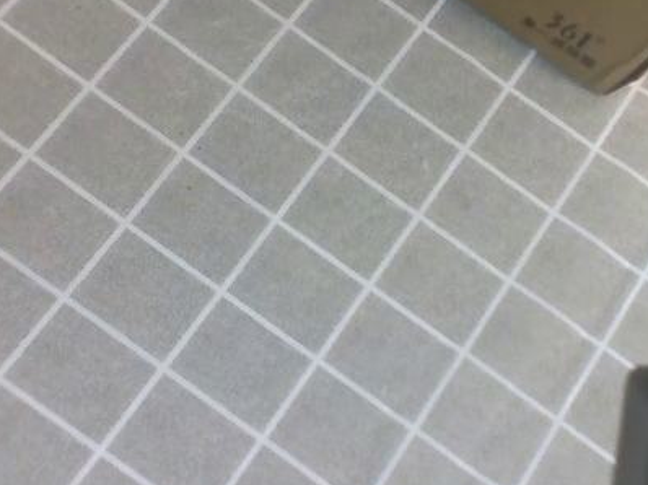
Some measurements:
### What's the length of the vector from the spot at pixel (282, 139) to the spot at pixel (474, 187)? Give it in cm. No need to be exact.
9 cm

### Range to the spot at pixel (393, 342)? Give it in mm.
402 mm

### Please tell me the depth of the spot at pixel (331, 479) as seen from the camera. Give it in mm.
381 mm

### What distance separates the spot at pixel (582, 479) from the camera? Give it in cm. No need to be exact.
40 cm

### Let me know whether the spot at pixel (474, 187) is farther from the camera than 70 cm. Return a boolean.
False

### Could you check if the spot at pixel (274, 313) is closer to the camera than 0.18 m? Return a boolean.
False

